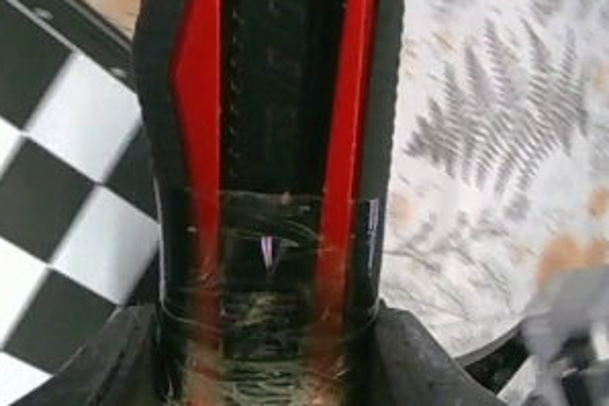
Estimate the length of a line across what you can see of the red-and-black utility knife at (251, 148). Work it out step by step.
True size ~ 3.2 cm
Edges: (149, 140), (390, 159)
Size in the image = sqrt((390 - 149)**2 + (159 - 140)**2) = 242 px
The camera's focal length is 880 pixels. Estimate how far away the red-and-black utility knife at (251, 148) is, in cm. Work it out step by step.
Depth = focal length * true size / size in the image = 880 * 3.2 / 242 = 11.6 cm
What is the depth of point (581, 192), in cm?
55.9
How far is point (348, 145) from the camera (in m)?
0.118
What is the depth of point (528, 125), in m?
0.512
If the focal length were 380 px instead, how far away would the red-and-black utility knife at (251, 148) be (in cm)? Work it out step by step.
Depth = focal length * true size / size in the image = 380 * 3.2 / 242 = 5.0 cm
